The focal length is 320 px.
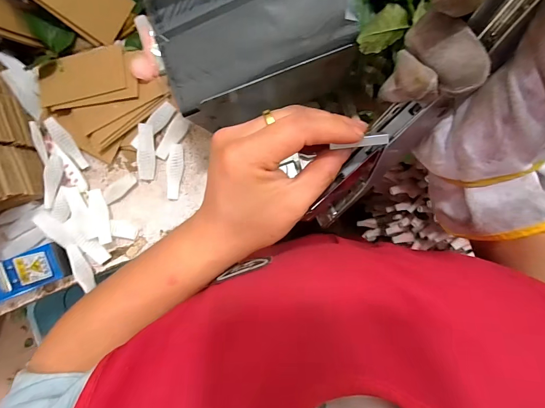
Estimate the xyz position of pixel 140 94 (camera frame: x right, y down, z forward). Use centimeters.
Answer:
(-21.0, -17.4, 50.3)

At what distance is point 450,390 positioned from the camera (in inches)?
5.31

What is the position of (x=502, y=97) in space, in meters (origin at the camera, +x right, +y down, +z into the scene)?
(0.117, -0.054, 0.161)

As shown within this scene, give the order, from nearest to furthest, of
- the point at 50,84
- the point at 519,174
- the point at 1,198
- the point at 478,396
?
the point at 478,396 < the point at 519,174 < the point at 1,198 < the point at 50,84

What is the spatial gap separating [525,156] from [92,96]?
557 mm

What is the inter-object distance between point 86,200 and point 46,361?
1.087 feet

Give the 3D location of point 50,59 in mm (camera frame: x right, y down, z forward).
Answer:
(-354, -231, 505)

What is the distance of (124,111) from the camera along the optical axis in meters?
0.505

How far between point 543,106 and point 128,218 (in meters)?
0.540

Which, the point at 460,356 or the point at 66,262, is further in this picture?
the point at 66,262

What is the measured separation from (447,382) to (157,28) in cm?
39.4

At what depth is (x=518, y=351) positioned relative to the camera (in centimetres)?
15.0

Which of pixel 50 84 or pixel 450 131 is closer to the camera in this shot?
pixel 450 131

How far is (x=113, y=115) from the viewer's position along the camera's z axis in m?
0.505

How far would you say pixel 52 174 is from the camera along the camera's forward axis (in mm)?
519

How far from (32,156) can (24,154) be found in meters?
0.012

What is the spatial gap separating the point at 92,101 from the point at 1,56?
15.2 cm

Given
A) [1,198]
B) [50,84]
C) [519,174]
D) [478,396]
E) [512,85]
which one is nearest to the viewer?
[478,396]

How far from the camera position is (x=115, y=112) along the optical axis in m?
0.504

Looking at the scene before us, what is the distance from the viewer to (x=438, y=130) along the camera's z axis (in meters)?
0.199

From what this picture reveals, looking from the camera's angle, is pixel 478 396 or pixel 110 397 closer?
pixel 478 396

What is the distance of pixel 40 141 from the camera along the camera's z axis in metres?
0.521

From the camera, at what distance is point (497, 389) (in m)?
0.136
